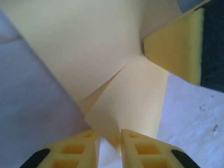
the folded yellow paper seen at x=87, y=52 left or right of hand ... Left
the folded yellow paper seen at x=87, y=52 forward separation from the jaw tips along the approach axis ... 1.5 centimetres
